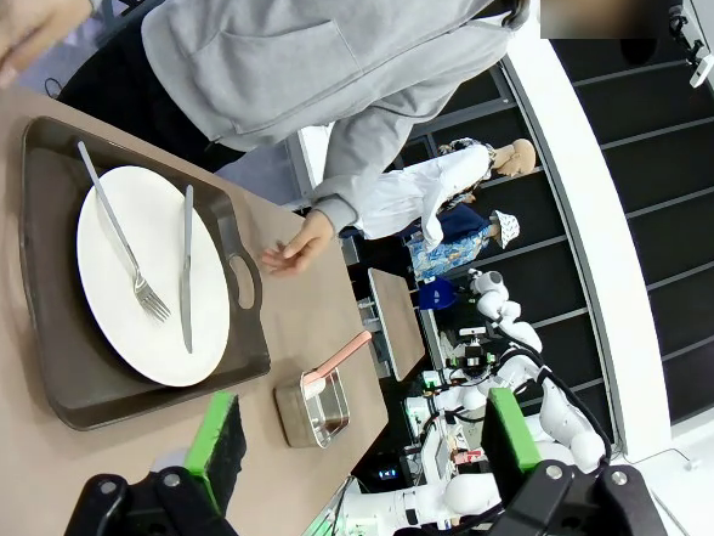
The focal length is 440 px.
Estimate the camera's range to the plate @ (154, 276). 18.0 inches
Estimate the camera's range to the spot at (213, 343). 20.4 inches
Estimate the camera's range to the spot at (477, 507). 36.4 inches
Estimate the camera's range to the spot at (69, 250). 14.1 inches
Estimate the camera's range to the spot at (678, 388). 142.5 inches
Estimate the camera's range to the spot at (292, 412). 25.3 inches
